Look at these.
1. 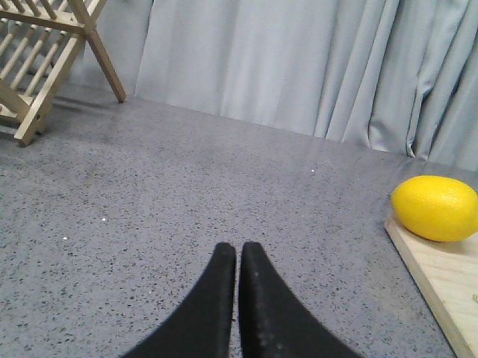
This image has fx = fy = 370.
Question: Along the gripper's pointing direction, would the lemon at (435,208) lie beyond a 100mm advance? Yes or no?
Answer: yes

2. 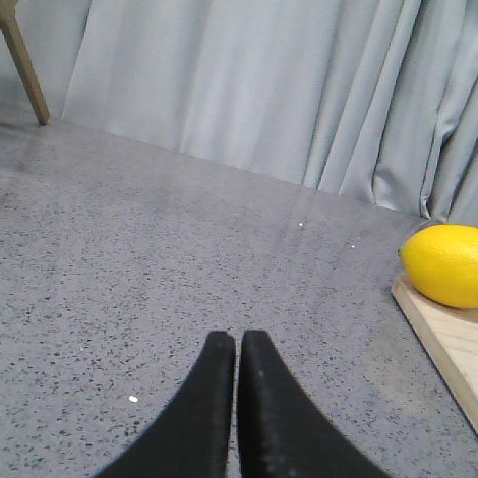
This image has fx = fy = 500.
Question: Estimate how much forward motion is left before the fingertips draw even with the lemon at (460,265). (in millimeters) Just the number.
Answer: 247

